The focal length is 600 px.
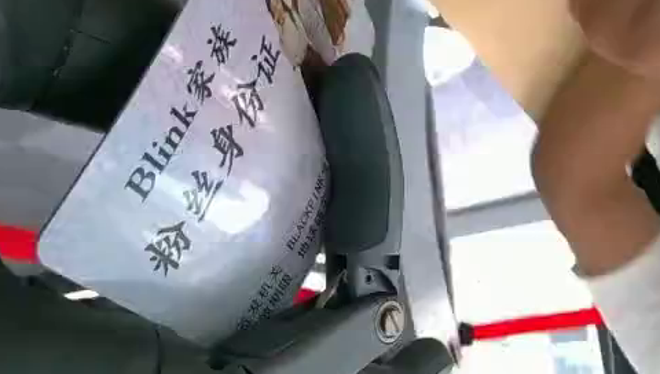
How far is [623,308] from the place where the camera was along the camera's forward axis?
0.622 m

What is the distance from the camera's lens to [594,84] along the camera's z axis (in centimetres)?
46.7

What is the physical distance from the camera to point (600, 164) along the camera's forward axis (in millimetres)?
500

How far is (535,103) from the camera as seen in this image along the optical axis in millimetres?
534

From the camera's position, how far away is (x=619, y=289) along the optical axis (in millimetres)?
607

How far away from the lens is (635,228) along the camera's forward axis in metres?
0.571

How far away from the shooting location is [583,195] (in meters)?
0.529

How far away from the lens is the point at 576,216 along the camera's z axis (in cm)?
55.0
